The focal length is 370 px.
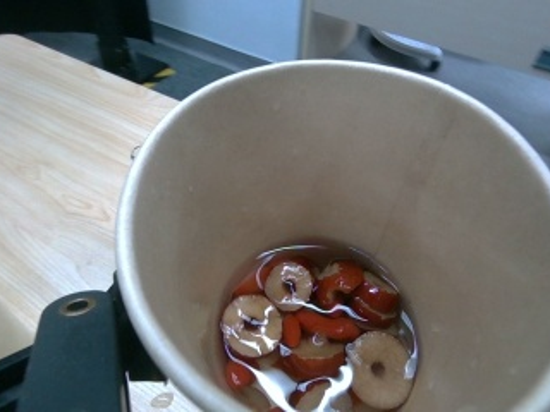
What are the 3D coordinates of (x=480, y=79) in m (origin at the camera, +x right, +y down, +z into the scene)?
(0.958, -0.589, 1.702)

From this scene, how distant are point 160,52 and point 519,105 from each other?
164.5 centimetres

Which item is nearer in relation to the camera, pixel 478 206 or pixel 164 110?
pixel 478 206

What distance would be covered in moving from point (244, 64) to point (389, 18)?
2.192 feet

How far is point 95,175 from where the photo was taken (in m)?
0.390

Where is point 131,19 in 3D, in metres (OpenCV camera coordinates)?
(-0.586, -0.763, 1.536)

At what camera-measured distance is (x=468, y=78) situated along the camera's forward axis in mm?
1712

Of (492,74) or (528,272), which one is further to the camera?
(492,74)

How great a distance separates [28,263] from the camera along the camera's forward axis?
31.9 centimetres

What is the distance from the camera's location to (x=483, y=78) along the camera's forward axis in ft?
5.640

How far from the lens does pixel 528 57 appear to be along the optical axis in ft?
3.640

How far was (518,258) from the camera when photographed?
0.075 metres

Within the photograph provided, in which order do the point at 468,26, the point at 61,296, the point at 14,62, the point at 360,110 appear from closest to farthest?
the point at 360,110, the point at 61,296, the point at 14,62, the point at 468,26

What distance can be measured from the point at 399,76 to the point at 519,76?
2091 millimetres

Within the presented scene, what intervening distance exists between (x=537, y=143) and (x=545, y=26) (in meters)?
0.526

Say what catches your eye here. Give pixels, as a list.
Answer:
- paper cup (353, 232)

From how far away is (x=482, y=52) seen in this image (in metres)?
1.168

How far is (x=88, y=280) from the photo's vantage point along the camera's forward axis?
31.0 centimetres
